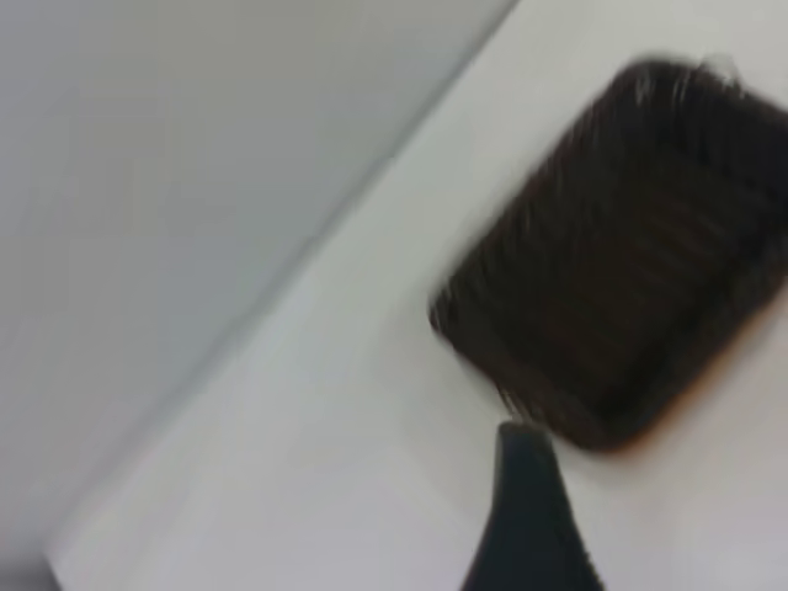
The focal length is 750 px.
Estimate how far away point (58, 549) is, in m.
0.819
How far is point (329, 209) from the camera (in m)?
0.847
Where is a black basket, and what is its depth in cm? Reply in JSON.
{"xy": [628, 259], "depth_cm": 68.0}
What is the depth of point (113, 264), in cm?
68.2
